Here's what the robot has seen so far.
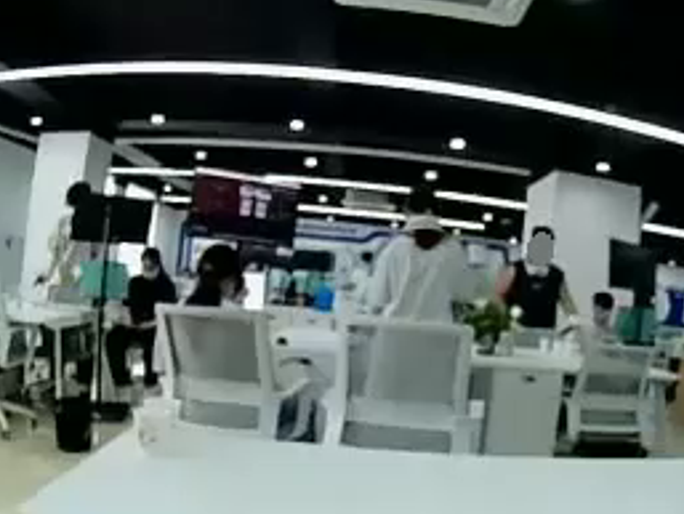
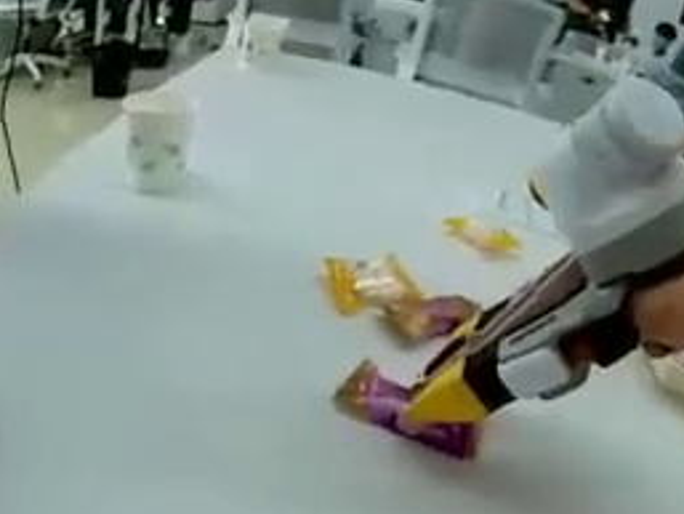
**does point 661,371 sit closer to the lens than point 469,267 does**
yes

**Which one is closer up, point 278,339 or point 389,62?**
point 278,339

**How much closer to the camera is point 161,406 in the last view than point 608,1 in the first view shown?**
2.38 m

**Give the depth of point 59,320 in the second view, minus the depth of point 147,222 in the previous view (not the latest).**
-3.65 m

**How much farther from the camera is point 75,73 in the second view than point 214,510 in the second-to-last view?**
2.64 m

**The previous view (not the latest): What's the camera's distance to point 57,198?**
5.88 m

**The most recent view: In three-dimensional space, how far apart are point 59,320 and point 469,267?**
0.36 m

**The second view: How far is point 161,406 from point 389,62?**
2.04 m

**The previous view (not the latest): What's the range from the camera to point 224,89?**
5.12 m

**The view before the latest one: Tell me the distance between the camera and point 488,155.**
5.58 m

